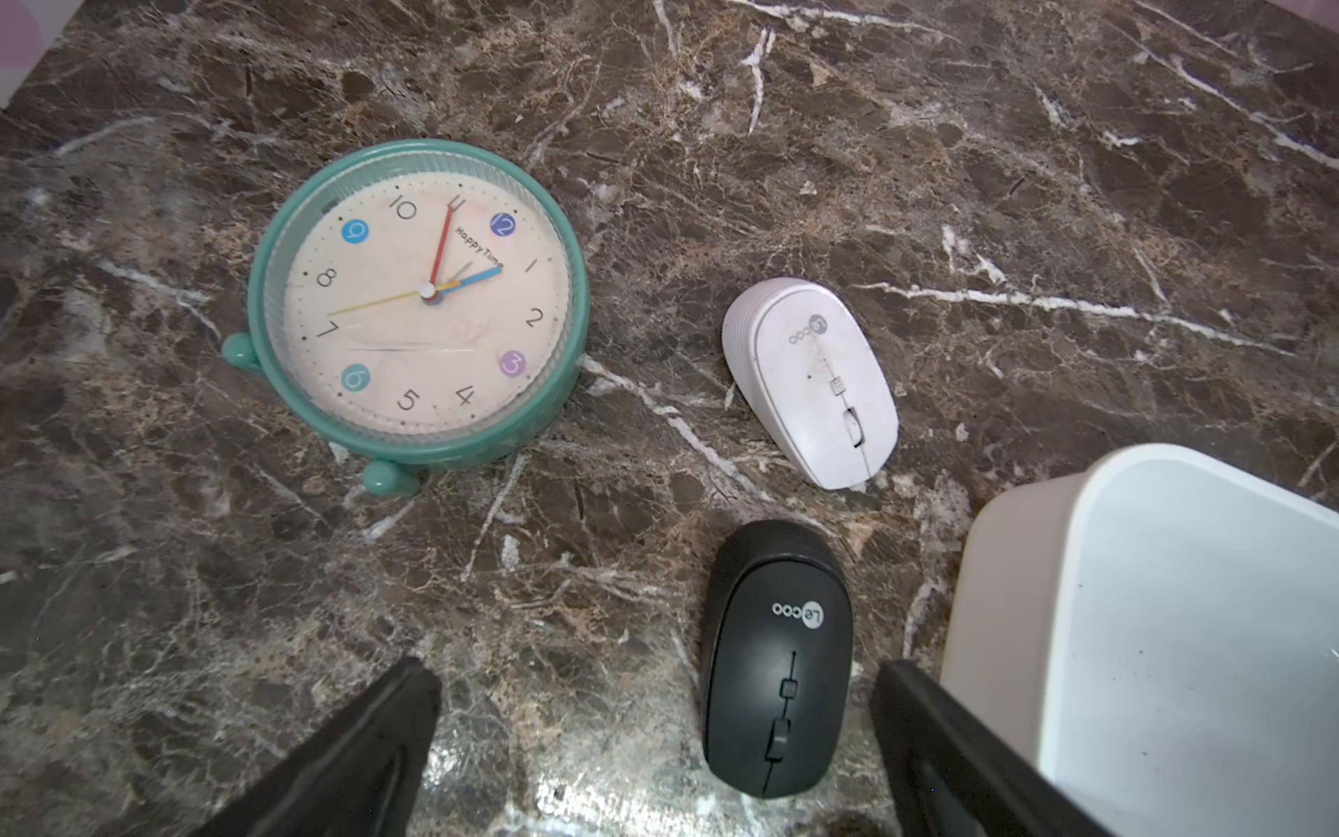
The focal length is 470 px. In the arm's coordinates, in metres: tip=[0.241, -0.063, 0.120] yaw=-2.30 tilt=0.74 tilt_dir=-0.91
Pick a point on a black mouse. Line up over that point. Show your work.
Black mouse: at (778, 602)
Where the gripper would land: (615, 614)
Error right in the image ≈ 0.060 m
Error up in the image ≈ 0.007 m
Image right, in the arm's axes = (cos(yaw), sin(yaw)) = (cos(-2.30), sin(-2.30)) = (-0.666, -0.746)
Image up, in the arm's axes = (-sin(yaw), cos(yaw)) = (0.746, -0.666)
Move = error right * image right + error up * image up = 0.060 * (-0.666, -0.746) + 0.007 * (0.746, -0.666) = (-0.035, -0.049) m
Target = tip + move = (0.241, -0.063) + (-0.035, -0.049) = (0.206, -0.112) m
Distance to move = sqrt((-0.035)^2 + (-0.049)^2) = 0.060 m
Lined up to begin with (within 0.02 m)? 0.060 >= 0.02, so no
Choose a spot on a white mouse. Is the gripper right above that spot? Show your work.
White mouse: at (802, 361)
Where the gripper would land: (615, 614)
Error right in the image ≈ 0.077 m
Error up in the image ≈ 0.098 m
Image right, in the arm's axes = (cos(yaw), sin(yaw)) = (cos(-2.30), sin(-2.30)) = (-0.666, -0.746)
Image up, in the arm's axes = (-sin(yaw), cos(yaw)) = (0.746, -0.666)
Move = error right * image right + error up * image up = 0.077 * (-0.666, -0.746) + 0.098 * (0.746, -0.666) = (0.022, -0.123) m
Target = tip + move = (0.241, -0.063) + (0.022, -0.123) = (0.263, -0.186) m
Distance to move = sqrt(0.022^2 + (-0.123)^2) = 0.125 m
Lined up (within 0.02 m)? 0.125 >= 0.02, so no
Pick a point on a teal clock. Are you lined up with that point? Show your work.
Teal clock: at (420, 291)
Where the gripper would land: (615, 614)
Error right in the image ≈ -0.080 m
Error up in the image ≈ 0.116 m
Image right, in the arm's axes = (cos(yaw), sin(yaw)) = (cos(-2.30), sin(-2.30)) = (-0.666, -0.746)
Image up, in the arm's axes = (-sin(yaw), cos(yaw)) = (0.746, -0.666)
Move = error right * image right + error up * image up = -0.080 * (-0.666, -0.746) + 0.116 * (0.746, -0.666) = (0.140, -0.018) m
Target = tip + move = (0.241, -0.063) + (0.140, -0.018) = (0.381, -0.081) m
Distance to move = sqrt(0.140^2 + (-0.018)^2) = 0.141 m
Lined up (within 0.02 m)? 0.141 >= 0.02, so no
